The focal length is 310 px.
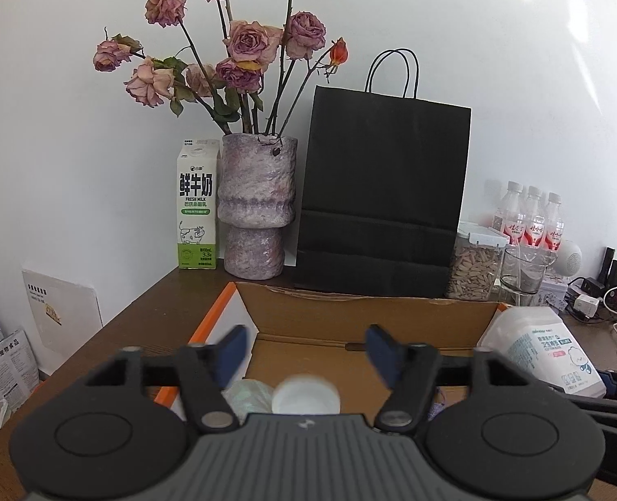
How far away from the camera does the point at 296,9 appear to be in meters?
0.474

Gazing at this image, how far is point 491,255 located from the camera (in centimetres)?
47.0

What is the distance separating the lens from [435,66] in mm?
486

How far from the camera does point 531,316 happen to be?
0.159m

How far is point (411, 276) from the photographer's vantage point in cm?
49.0

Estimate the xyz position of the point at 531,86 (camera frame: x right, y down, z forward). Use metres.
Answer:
(0.492, -0.364, 0.463)

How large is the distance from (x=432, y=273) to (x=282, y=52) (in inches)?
16.39

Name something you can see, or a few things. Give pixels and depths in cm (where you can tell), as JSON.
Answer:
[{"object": "cardboard box", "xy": [351, 313], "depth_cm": 33.9}, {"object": "black paper bag", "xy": [379, 195], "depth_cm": 46.6}, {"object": "milk carton", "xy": [198, 205], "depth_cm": 51.1}, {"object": "white round cap", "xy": [305, 395]}, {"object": "pale crumpled wrapper", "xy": [245, 395], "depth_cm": 18.7}]

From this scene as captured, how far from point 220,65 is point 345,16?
0.320 meters

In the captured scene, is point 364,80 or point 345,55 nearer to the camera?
point 345,55

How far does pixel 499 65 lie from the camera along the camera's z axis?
46.2 centimetres

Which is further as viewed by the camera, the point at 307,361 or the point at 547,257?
the point at 547,257

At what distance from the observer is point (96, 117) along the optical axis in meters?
0.568

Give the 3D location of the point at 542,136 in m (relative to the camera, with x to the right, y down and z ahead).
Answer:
(0.517, -0.256, 0.493)

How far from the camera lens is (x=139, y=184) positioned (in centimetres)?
61.0

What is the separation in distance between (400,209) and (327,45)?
0.350 meters

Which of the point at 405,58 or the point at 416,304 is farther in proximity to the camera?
the point at 405,58

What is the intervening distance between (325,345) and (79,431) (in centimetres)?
32.5
